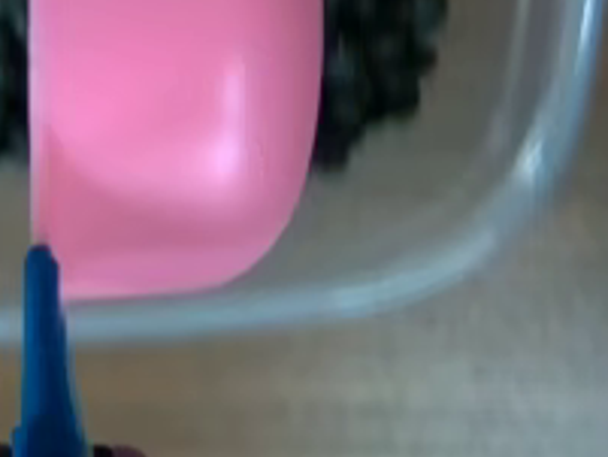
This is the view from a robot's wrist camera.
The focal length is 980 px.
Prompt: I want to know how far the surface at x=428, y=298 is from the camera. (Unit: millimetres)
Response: around 267mm

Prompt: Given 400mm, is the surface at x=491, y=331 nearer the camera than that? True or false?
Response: true

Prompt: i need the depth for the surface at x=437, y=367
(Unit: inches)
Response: around 10.9in

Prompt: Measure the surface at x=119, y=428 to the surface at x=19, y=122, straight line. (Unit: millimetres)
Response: around 113mm

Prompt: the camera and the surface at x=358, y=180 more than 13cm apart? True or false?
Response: true

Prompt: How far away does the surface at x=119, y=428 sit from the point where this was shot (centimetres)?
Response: around 26.2cm

